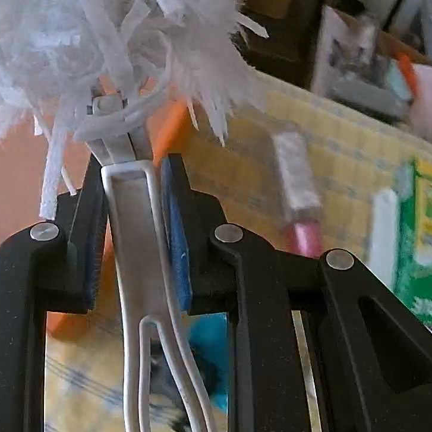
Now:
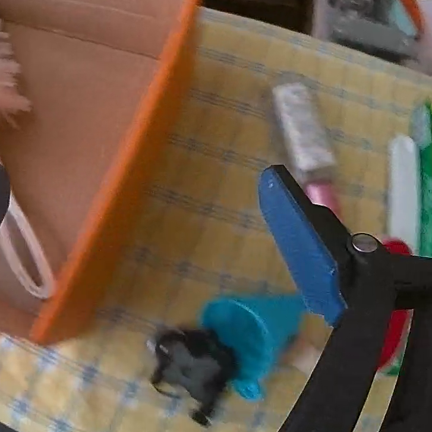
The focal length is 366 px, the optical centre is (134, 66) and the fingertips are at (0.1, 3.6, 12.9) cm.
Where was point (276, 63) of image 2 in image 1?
[274, 112]
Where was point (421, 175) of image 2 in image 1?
[400, 224]
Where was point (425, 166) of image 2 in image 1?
[405, 216]
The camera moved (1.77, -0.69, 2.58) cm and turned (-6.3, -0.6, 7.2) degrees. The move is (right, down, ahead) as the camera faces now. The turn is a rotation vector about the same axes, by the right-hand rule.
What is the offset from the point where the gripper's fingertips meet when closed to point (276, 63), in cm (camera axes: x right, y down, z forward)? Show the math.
Same point in image 1: (274, 112)
Lens distortion: small
Without the rotation = (274, 112) rotated by (6.3, 0.6, -7.2) degrees = (280, 54)
Shift in y = 54 - 63 = -9 px, too small to triangulate
Depth by eye: about 32.3 cm
Right of the camera: about 13.3 cm
Down from the camera: about -0.2 cm
From the fingertips = (right, down, depth) - fingertips = (13.3, -0.2, 32.3) - (0.1, 3.6, 12.9) = (13.2, -3.8, 19.4) cm
Would closing now pinch that exact spot? no
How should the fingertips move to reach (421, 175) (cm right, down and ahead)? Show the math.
Same point in image 1: (400, 224)
Lens distortion: too large to triangulate
Depth by eye: about 22.2 cm
Right of the camera: about 23.6 cm
Down from the camera: about 9.0 cm
From the fingertips = (right, down, depth) - fingertips = (23.6, 9.0, 22.2) - (0.1, 3.6, 12.9) = (23.5, 5.4, 9.3) cm
Would closing now pinch that exact spot? no
